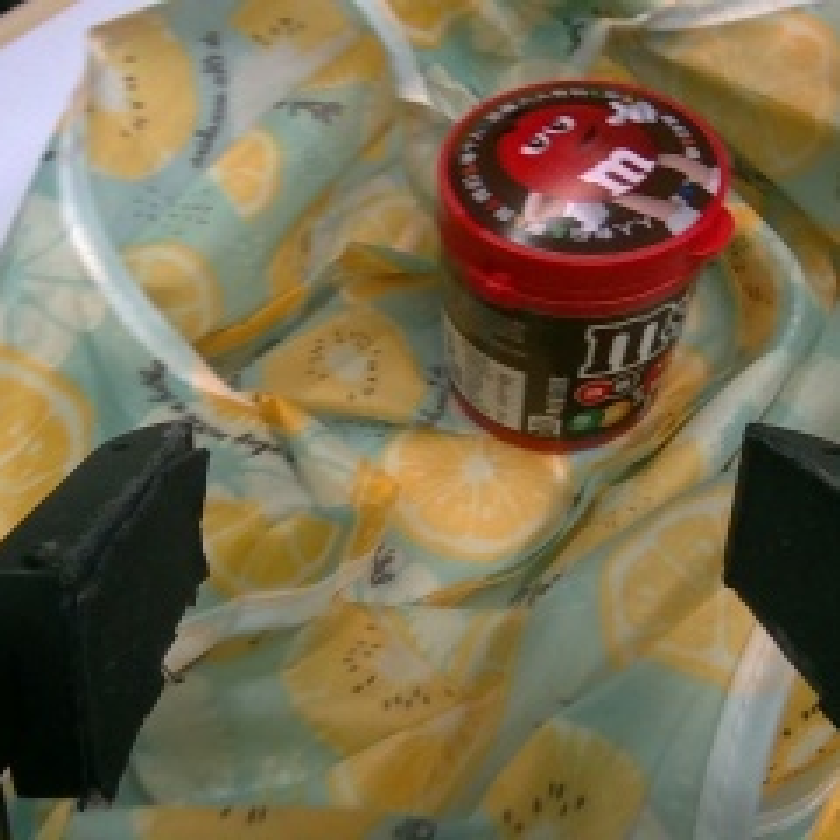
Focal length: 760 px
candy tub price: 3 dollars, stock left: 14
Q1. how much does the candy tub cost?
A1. 3 dollars

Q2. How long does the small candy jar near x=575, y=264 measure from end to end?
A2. 0.093m

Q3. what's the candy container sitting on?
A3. it's on a crumpled teal and yellow fabric with a fruit print.

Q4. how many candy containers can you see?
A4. there's just one candy container.

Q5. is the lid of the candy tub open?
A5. no, it's closed

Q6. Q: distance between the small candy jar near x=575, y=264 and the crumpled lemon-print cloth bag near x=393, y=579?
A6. 0.091m

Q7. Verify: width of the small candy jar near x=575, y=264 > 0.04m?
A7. yep

